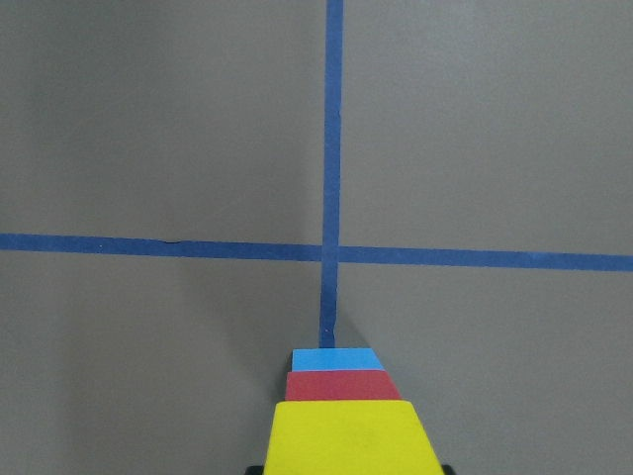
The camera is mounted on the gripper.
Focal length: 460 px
Question: 5 inches — is point column 186, row 168 closer than that to the camera? Return a boolean.
Answer: false

Question: Please tell me the depth of point column 426, row 228 as seen from the camera.
Answer: Around 11.0 inches.

Question: Range to point column 502, row 247?
Answer: Its depth is about 11.1 inches.

Question: Quick one: depth of point column 84, row 169?
Answer: It's about 10.8 inches away.

Question: From the camera, how far is point column 457, row 402?
Answer: The camera is 11.2 inches from point column 457, row 402.

